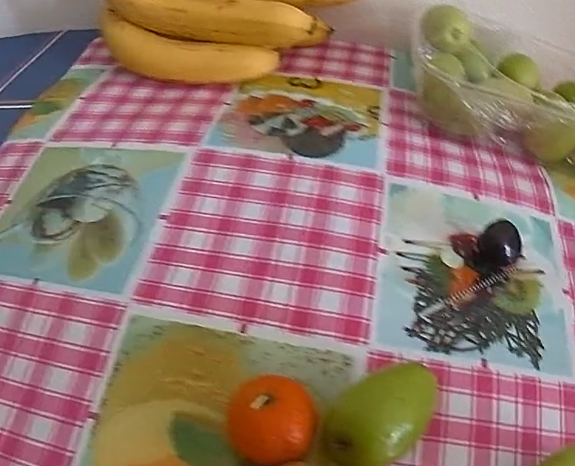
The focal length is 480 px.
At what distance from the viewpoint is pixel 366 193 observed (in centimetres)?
29.8

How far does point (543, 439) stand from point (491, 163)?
0.666 feet

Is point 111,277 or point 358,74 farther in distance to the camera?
point 358,74

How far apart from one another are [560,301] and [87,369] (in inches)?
10.63

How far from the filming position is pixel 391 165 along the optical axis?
1.036ft

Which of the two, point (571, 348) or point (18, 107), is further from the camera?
point (18, 107)

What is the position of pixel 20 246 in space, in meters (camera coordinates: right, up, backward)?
(-0.166, -0.001, -0.266)

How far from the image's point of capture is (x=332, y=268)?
0.851 ft

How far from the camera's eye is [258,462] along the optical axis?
0.173m

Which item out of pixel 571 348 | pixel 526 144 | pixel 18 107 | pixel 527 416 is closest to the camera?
pixel 527 416

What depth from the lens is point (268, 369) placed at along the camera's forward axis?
0.716 feet

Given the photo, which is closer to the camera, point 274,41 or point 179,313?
point 179,313

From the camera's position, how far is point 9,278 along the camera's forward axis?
24.8 cm

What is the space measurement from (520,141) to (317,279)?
8.10 inches

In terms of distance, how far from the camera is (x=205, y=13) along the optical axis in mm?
350

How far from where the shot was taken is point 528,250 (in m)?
0.277

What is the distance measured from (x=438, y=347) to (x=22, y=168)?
0.306 metres

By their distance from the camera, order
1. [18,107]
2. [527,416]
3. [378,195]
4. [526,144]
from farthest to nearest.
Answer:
[18,107] → [526,144] → [378,195] → [527,416]

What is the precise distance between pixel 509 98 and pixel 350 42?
0.657ft

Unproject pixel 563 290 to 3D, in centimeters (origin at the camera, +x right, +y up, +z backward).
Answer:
(17.1, -2.8, -25.8)

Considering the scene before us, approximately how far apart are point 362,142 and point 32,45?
40.6cm

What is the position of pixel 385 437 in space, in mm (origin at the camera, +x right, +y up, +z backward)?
(39, -78, -168)

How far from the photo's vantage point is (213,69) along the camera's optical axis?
0.369m
